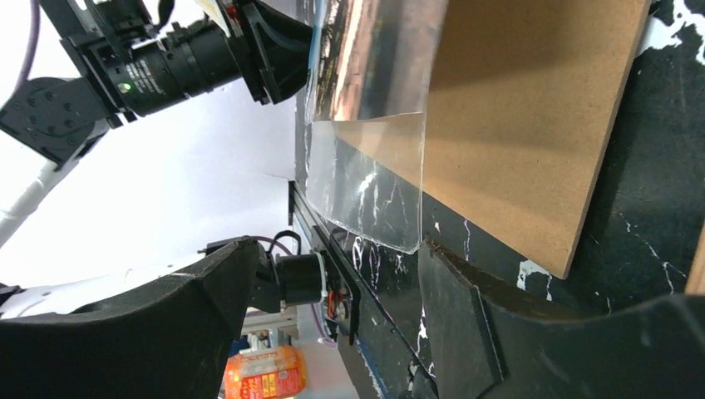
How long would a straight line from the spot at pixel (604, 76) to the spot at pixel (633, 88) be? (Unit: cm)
0.9 cm
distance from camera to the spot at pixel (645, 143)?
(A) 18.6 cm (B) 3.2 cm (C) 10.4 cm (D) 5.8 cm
C
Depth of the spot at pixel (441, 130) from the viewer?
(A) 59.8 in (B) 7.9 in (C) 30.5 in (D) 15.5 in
B
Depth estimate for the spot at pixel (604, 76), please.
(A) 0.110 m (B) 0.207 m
A
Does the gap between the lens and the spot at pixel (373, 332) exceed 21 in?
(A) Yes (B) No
B
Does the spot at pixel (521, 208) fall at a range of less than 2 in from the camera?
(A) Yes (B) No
B
